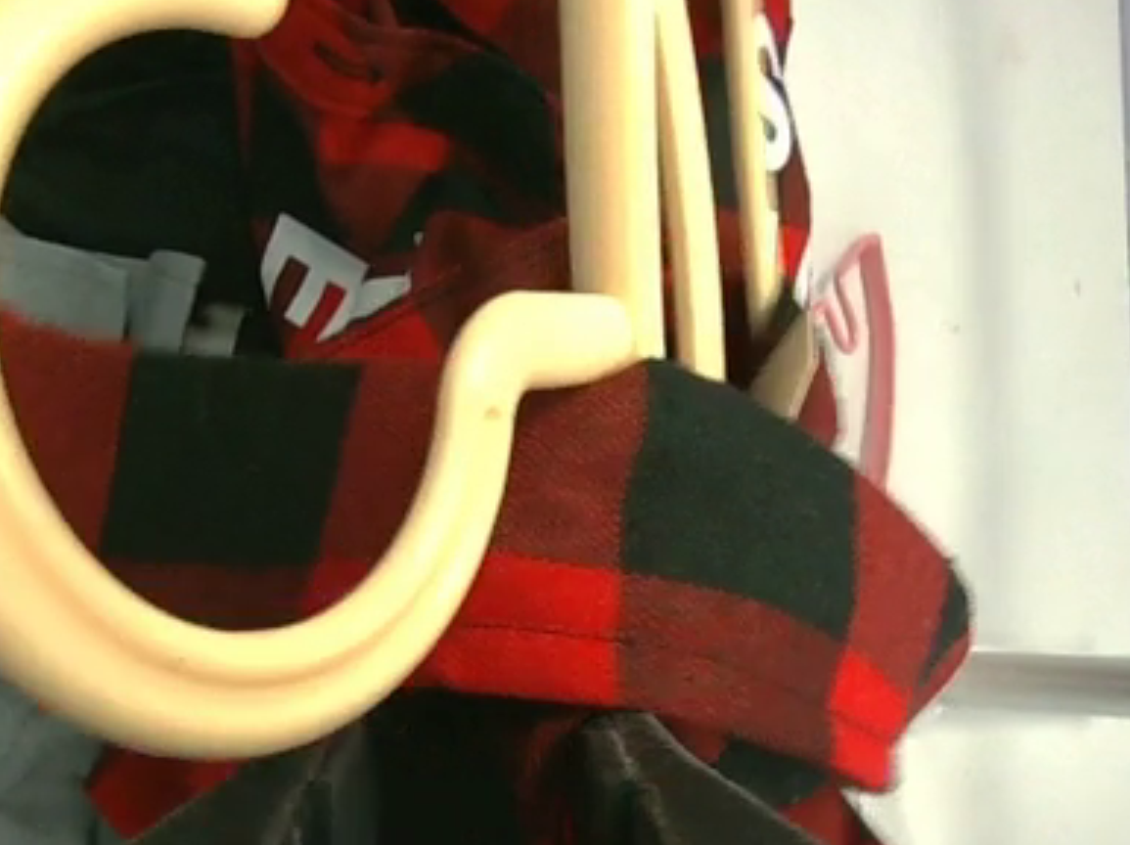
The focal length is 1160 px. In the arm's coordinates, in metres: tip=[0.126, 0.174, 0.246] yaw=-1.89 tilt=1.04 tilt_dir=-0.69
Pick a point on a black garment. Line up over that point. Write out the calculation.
Black garment: at (124, 165)
Going straight down, the gripper lands at: (471, 683)
Offset right in the image ~ 0.006 m, after correcting for the viewing angle (in raw pixels, the point is left of the landing spot)
Offset up in the image ~ 0.138 m
Image right, in the arm's axes = (cos(yaw), sin(yaw)) = (cos(-1.89), sin(-1.89)) = (-0.314, -0.949)
Image up, in the arm's axes = (-sin(yaw), cos(yaw)) = (0.949, -0.314)
Move = offset right * image right + offset up * image up = 0.006 * (-0.314, -0.949) + 0.138 * (0.949, -0.314) = (0.129, -0.049) m
Goal = tip + move = (0.126, 0.174) + (0.129, -0.049) = (0.255, 0.125) m
Distance to move = sqrt(0.129**2 + (-0.049)**2) = 0.138 m
Lined up to begin with (within 0.02 m)? 0.138 >= 0.02, so no
